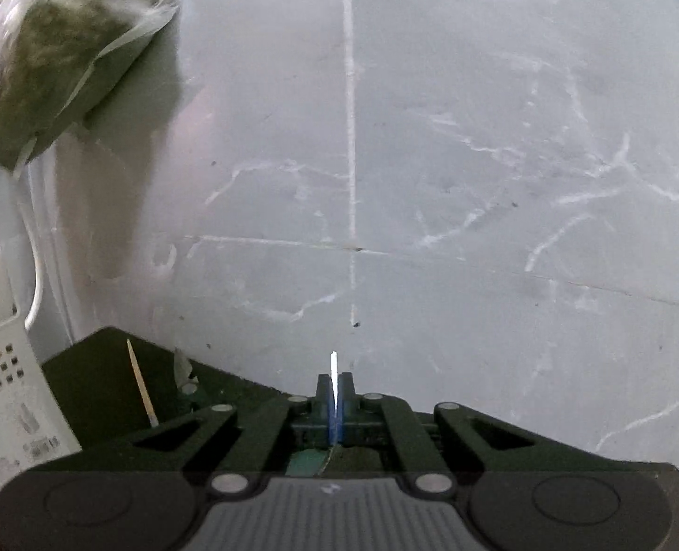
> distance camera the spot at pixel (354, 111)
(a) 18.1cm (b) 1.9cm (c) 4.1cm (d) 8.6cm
a
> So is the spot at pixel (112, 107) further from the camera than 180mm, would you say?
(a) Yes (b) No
a
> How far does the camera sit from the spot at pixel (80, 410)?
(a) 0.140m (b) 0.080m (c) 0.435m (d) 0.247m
d
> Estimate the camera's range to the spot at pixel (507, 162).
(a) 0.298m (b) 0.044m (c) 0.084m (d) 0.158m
d
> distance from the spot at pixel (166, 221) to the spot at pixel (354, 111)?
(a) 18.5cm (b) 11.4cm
a
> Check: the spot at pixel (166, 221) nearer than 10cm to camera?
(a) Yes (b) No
b
